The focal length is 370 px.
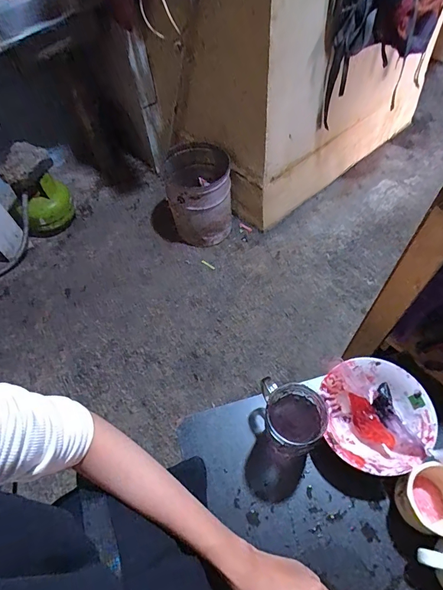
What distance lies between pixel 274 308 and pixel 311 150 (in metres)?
0.755

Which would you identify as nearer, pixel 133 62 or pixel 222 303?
pixel 222 303

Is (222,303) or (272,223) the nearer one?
(222,303)

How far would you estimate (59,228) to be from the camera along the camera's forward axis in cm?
165.9

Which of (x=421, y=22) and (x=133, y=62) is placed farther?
(x=133, y=62)

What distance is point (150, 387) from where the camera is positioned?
1.324 meters

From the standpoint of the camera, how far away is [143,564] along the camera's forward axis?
1.080 ft

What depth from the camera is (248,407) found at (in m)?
0.578

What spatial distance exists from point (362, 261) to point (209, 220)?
2.293 feet

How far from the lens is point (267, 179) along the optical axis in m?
1.536

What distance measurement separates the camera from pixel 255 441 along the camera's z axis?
0.552 metres

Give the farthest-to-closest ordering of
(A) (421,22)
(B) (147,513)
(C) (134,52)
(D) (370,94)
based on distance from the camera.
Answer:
(C) (134,52) → (D) (370,94) → (A) (421,22) → (B) (147,513)

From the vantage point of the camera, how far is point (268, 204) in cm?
166.3

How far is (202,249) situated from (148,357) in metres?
0.544

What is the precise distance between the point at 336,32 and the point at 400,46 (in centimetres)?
22.1

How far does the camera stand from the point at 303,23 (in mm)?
1181

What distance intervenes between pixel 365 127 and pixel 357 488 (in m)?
1.745

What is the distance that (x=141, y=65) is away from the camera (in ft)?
6.776

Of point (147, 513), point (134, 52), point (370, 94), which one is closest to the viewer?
point (147, 513)

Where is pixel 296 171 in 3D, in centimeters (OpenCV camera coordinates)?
(33.7, -55.6, 166.0)

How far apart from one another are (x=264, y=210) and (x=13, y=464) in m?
1.530

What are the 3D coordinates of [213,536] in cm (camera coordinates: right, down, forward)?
(-0.8, 24.5, 37.4)

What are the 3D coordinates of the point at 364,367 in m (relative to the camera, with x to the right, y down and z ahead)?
(0.214, 0.108, 0.551)
